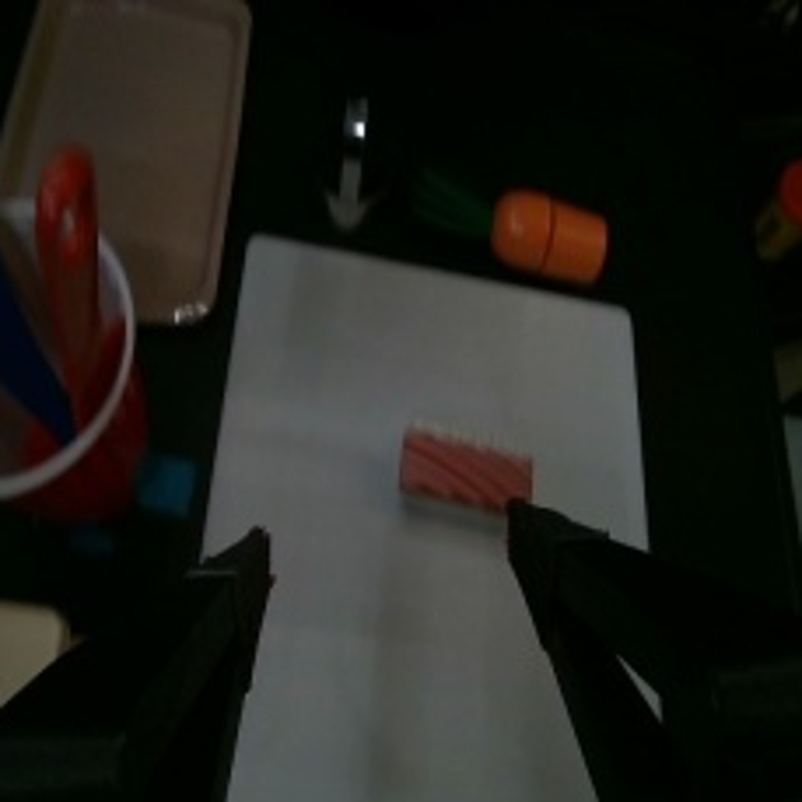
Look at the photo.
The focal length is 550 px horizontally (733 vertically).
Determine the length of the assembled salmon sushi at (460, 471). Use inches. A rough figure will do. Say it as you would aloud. Three inches
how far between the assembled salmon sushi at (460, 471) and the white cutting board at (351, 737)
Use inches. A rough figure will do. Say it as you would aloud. Five inches
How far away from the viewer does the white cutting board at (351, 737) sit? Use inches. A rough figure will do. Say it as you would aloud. Twelve inches
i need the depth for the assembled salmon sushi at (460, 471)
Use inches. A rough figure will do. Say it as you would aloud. Twelve inches
